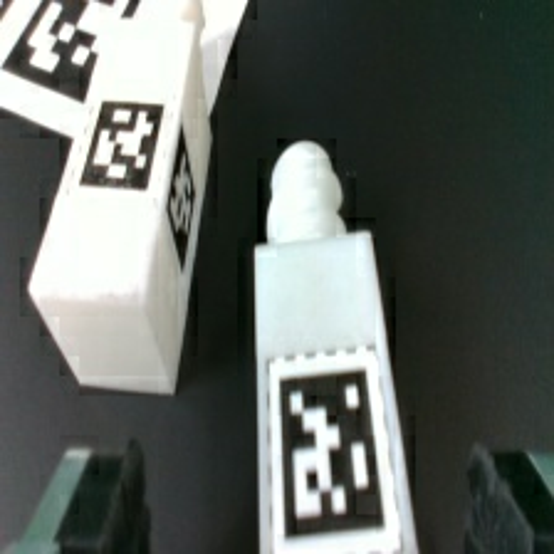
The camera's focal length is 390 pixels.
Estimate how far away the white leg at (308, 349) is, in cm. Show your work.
Physical size ~ 2.8 cm
Opposite edges: (258, 350), (384, 348)
Size in pixels = sqrt((384 - 258)**2 + (350 - 348)**2) = 126 px
Depth = focal length * physical size / size in pixels = 390 * 2.8 / 126 = 8.7 cm
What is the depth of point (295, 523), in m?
0.075
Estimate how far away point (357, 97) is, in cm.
16.2
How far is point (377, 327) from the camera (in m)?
0.089
